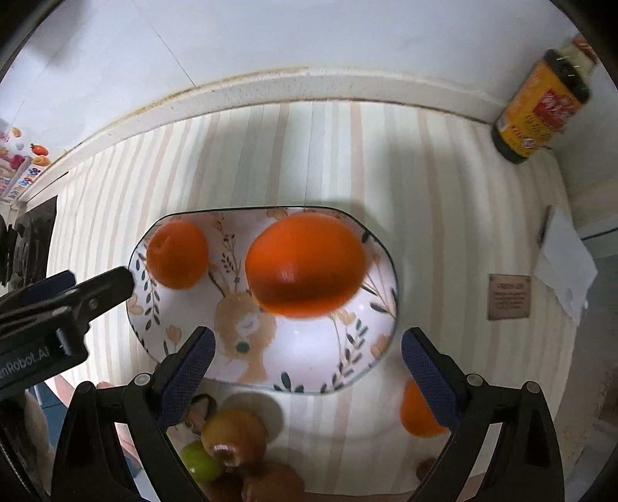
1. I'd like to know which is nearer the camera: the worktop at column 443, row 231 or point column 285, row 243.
point column 285, row 243
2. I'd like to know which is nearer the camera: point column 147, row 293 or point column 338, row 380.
point column 338, row 380
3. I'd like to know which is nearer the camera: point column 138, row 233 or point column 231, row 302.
point column 231, row 302
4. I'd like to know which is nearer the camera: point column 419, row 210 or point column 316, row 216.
point column 316, row 216
